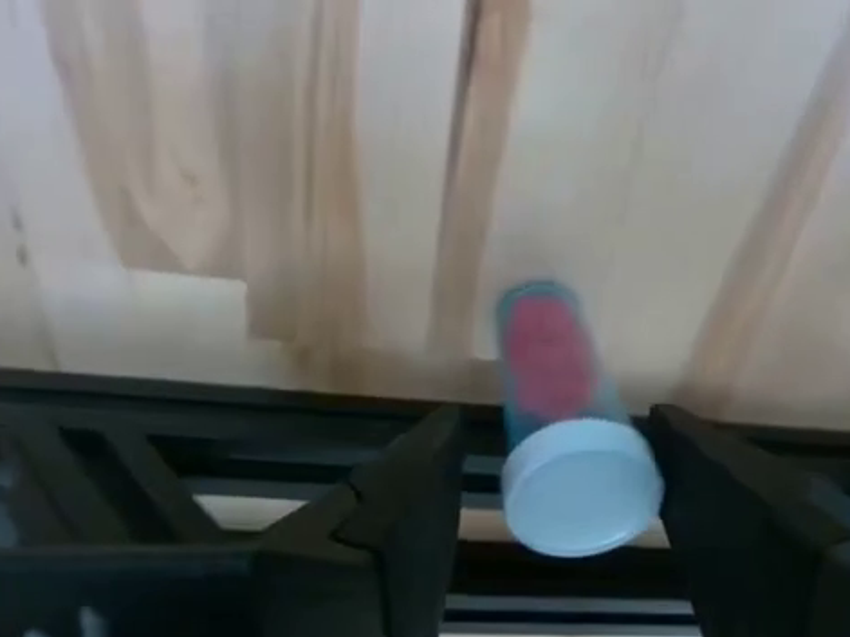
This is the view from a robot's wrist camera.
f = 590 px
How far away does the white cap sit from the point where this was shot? 3.7 in
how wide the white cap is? 1.0 in
